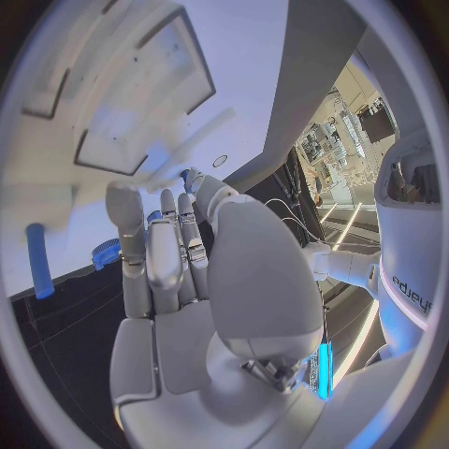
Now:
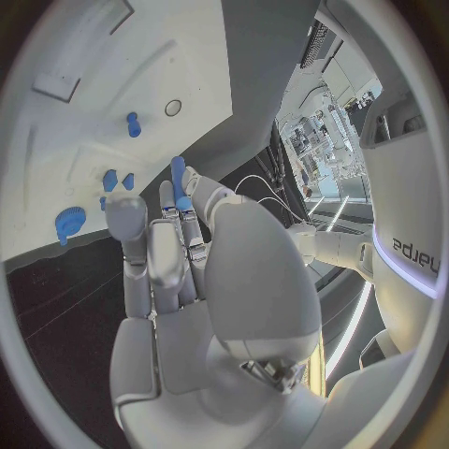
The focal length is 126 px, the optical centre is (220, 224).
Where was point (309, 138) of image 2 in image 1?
[321, 144]
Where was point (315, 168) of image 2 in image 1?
[328, 175]
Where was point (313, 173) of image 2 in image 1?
[326, 180]
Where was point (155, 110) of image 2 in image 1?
[204, 163]
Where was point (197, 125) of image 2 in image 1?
[233, 165]
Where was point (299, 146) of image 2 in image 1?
[311, 152]
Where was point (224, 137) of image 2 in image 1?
[251, 168]
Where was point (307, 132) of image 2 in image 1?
[319, 138]
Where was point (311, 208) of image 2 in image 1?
[323, 215]
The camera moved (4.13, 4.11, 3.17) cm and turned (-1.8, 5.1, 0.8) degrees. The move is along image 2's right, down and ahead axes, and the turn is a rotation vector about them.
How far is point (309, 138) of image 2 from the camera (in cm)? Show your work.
Match in image 1: (321, 144)
Lens distortion: too large to triangulate
Depth ≈ 244.5 cm
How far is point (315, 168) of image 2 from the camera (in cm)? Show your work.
Match in image 1: (328, 175)
Lens distortion: too large to triangulate
Depth ≈ 265.0 cm
